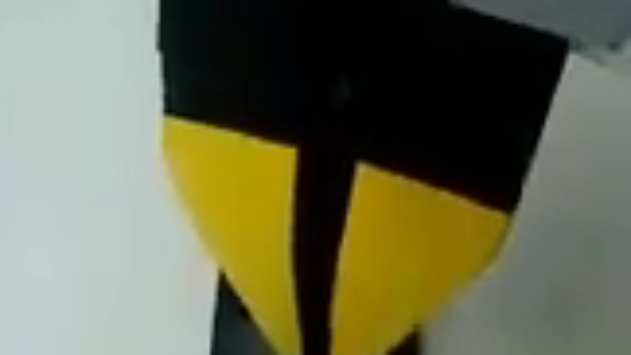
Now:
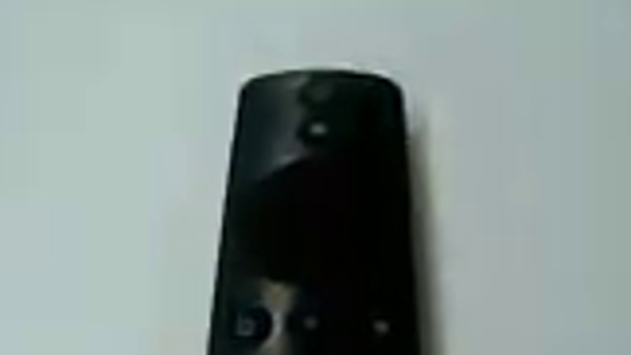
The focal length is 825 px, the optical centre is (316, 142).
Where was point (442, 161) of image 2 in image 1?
hidden
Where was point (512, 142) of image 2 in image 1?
hidden
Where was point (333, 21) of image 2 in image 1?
hidden
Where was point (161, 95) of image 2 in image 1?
[159, 88]
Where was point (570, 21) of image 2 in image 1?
hidden
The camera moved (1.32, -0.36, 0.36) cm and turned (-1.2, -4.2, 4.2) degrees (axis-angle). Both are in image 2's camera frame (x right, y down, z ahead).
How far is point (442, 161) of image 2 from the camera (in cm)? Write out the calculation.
Match in image 1: hidden, so can't triangulate
Depth by eye ≈ 18.8 cm
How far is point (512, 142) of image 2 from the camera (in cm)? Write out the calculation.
Match in image 1: hidden, so can't triangulate
Depth by eye ≈ 19.2 cm
